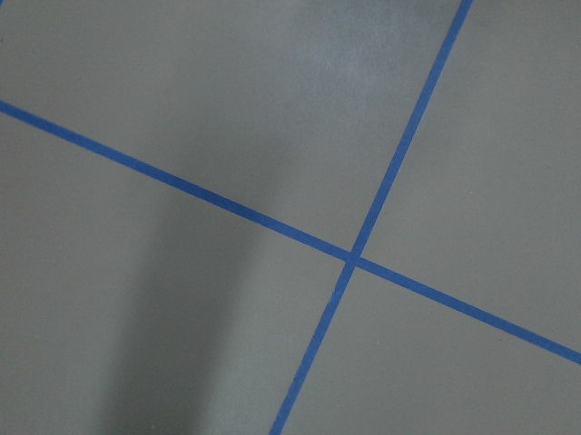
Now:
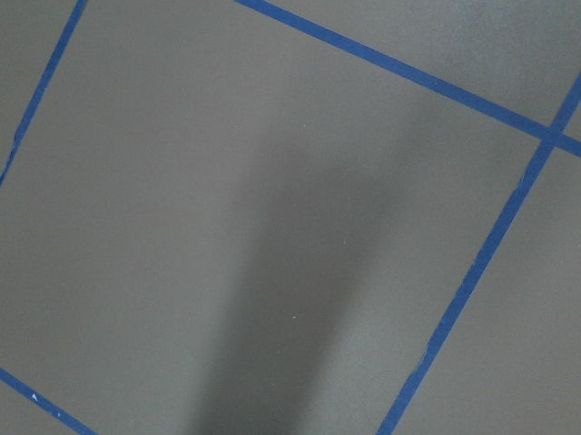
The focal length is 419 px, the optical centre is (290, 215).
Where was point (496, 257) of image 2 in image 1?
[318, 358]
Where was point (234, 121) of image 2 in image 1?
[86, 254]
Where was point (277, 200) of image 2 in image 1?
[131, 324]
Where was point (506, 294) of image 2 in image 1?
[327, 387]
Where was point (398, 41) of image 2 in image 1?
[229, 182]
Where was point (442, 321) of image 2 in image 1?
[279, 415]
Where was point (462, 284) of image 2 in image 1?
[293, 382]
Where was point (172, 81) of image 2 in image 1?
[22, 216]
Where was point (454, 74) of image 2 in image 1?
[276, 210]
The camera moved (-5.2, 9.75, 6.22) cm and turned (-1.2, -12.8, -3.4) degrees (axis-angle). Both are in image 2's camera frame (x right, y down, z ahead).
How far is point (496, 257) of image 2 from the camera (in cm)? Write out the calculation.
In image 1: (318, 358)
Lens distortion: small
With the camera's turn undone = (318, 358) rotated by (1.2, 12.8, 3.4) degrees = (406, 358)
Parallax in y = 358 - 257 = 101 px
Pixels from centre = 358 - 215 = 143 px
Depth = (focal length * move down - pixels from centre * move ahead) / parallax = (419 * 9.75 - 143 * 6.22) / 101 = (4085.25 - 889.46) / 101 = 3195.79 / 101 = 31.6 cm
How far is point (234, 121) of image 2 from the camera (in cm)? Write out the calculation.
In image 1: (86, 254)
Lens distortion: small
With the camera's turn undone = (86, 254) rotated by (1.2, 12.8, 3.4) degrees = (191, 234)
Parallax in y = 234 - 121 = 113 px
Pixels from centre = 234 - 215 = 19 px
Depth = (focal length * move down - pixels from centre * move ahead) / parallax = (419 * 9.75 - 19 * 6.22) / 113 = (4085.25 - 118.18) / 113 = 3967.07 / 113 = 35.1 cm
